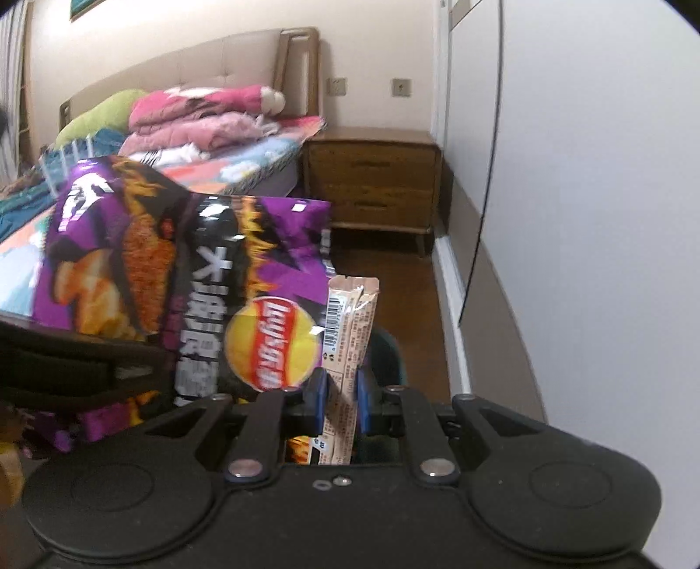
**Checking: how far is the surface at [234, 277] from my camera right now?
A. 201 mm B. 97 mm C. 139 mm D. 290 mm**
A

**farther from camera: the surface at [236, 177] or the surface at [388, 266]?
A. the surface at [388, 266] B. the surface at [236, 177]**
A

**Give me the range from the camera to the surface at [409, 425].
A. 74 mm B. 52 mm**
A

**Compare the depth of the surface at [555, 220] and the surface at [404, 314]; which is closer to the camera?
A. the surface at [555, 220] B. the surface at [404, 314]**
A

